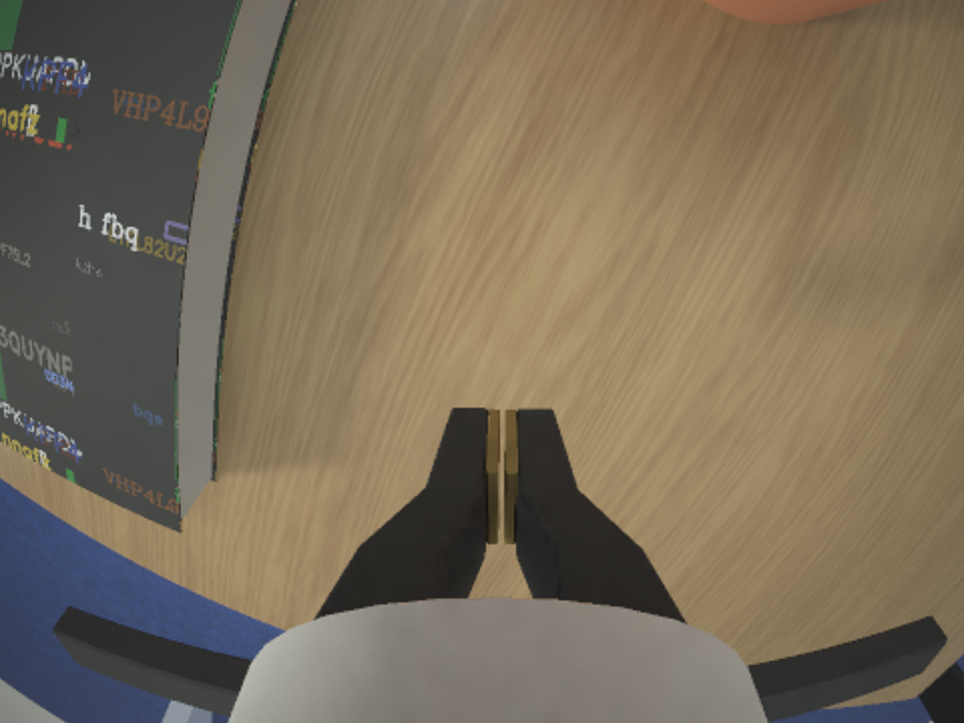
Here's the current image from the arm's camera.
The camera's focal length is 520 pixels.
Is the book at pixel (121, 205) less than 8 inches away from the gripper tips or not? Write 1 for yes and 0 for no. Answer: 1
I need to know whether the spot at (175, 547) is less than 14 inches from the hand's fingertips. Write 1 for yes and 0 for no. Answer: 1
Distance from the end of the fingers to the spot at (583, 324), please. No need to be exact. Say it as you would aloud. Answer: Two inches
